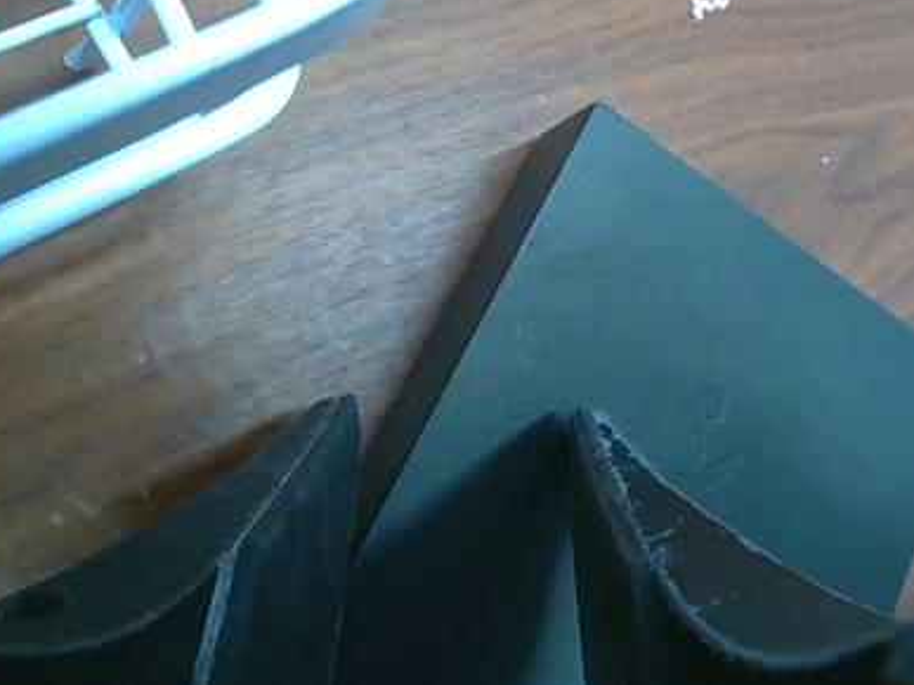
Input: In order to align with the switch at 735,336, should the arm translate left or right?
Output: right
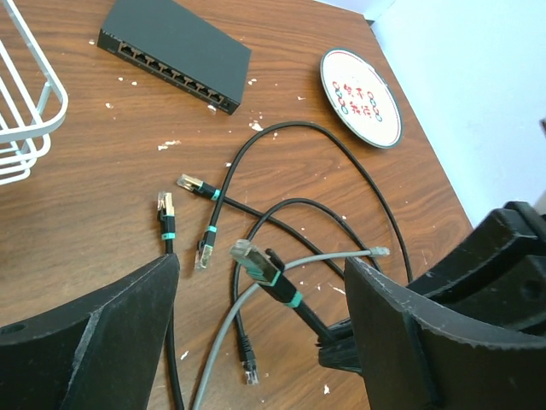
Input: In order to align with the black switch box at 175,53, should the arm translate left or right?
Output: left
